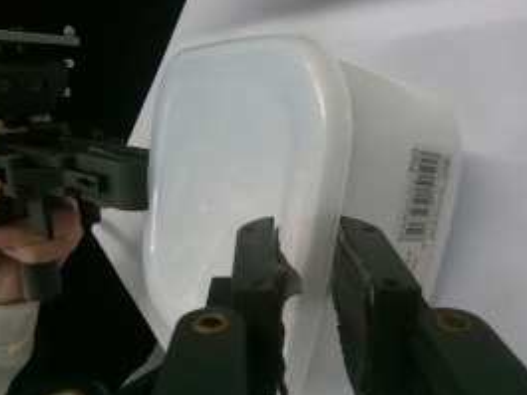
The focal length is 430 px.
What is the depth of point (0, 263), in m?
0.280
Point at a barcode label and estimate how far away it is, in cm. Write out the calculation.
Pixel: (430, 163)
Endpoints: (417, 241), (431, 151)
Span in the image = sqrt((431 - 417)^2 + (241 - 151)^2) = 91 px
Actual span ≈ 3.0 cm
Distance from the camera = focal length * actual span / span in the image = 430 * 3.0 / 91 = 14.2 cm
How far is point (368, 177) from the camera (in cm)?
12.3
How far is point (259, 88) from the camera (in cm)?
13.0
